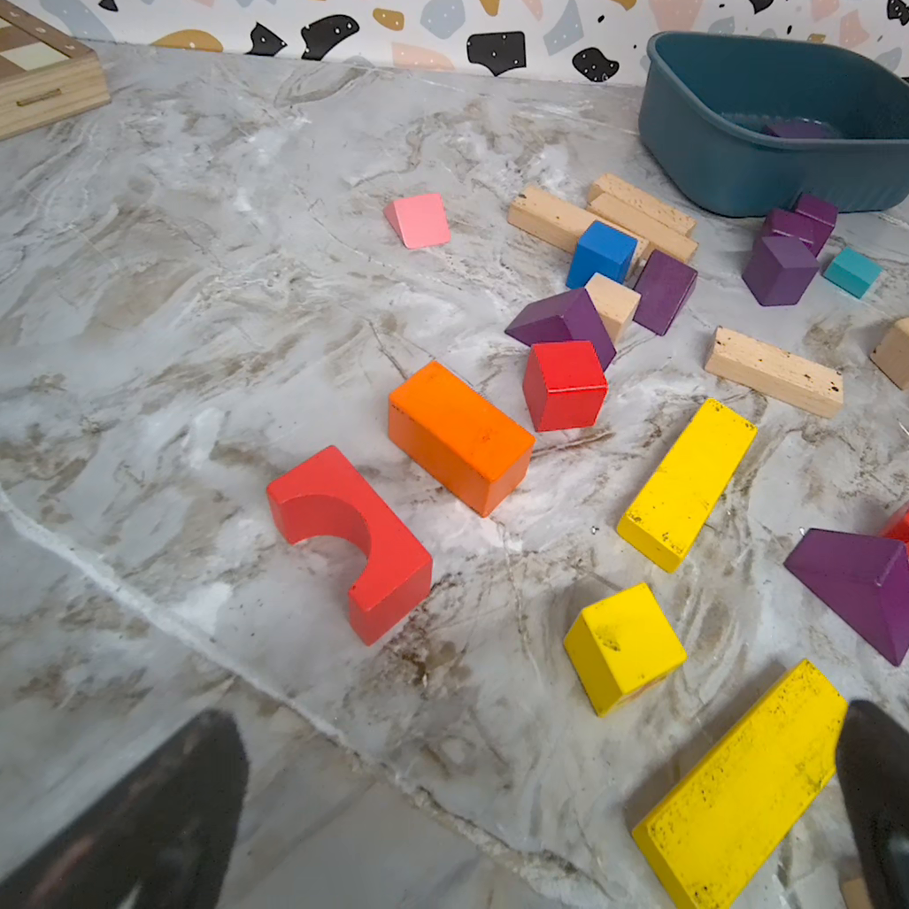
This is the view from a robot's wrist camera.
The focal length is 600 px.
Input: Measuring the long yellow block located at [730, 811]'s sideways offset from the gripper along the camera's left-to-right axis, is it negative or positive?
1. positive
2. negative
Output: 1.
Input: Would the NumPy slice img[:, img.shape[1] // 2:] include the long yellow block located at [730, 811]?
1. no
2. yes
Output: 2.
